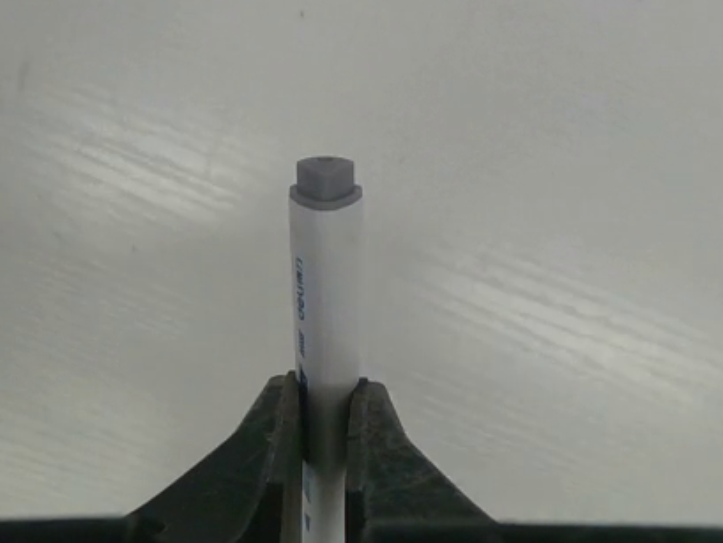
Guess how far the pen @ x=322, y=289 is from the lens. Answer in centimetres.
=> The pen @ x=322, y=289 sits about 12.2 centimetres away.
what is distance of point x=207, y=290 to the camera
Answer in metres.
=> Point x=207, y=290 sits about 0.241 metres away.
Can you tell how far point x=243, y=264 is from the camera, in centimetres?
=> Looks like 24.2 centimetres.
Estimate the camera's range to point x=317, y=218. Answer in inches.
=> Its depth is about 4.6 inches.
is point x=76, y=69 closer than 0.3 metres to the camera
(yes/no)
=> Yes
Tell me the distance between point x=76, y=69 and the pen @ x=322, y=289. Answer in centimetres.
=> roughly 15.5 centimetres
